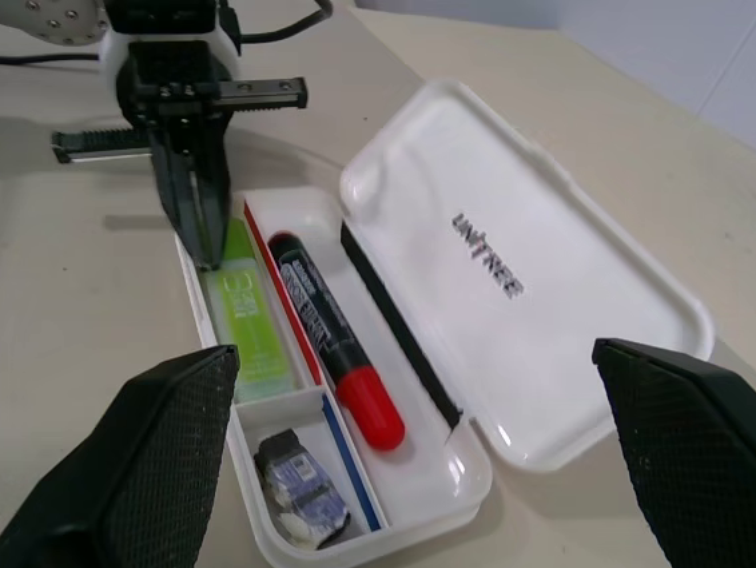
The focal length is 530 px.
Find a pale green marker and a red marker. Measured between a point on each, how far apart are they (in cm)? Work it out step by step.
Pale green marker: at (242, 317), depth ≈ 23.3 cm
Red marker: at (361, 390), depth ≈ 20.4 cm
Gap across the image ≈ 6.1 cm
Depth gap = 23.3 − 20.4 = 2.9 cm
Straight-line distance = √(gap across the image² + depth gap²) = √(6.1² + 2.9²) = 6.8 cm
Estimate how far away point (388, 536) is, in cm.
17.3
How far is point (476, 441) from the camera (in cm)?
19.9
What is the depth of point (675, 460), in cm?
7.6
